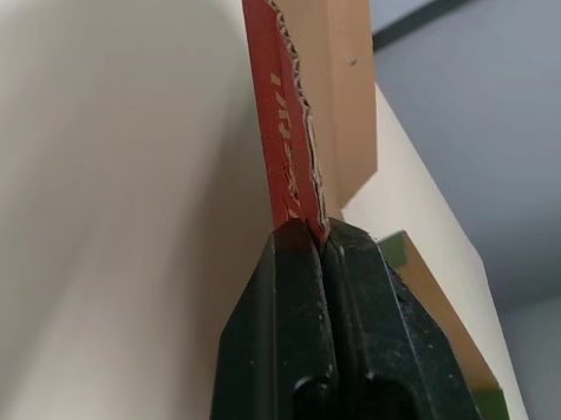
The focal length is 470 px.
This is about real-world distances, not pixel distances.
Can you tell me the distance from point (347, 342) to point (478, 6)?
940mm

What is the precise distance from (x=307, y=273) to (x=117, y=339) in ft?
0.378

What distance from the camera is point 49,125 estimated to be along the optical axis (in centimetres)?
17.1

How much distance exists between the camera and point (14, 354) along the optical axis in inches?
5.20

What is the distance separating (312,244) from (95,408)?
109 mm

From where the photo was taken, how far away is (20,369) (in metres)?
0.132

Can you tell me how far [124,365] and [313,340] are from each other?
0.399 ft

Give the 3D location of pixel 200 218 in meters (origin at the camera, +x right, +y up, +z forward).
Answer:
(-0.039, -0.004, 0.226)

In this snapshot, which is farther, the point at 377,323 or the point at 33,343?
the point at 33,343

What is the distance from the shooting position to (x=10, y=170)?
15.1cm

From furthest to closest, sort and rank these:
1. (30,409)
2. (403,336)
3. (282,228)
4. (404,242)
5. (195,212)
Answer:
(404,242), (195,212), (30,409), (282,228), (403,336)

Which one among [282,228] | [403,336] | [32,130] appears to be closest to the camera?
[403,336]

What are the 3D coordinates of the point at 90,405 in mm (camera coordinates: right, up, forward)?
(-59, -61, 146)

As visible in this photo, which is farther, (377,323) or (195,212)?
(195,212)

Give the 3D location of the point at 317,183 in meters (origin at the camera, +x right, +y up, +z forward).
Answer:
(0.007, 0.005, 0.083)

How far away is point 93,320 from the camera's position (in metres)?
0.157

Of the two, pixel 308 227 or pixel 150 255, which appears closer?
pixel 308 227

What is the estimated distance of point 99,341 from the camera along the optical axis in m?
0.156

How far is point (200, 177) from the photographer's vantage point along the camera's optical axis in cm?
23.8

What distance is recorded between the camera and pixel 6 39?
16.8cm

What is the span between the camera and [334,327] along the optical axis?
65 millimetres
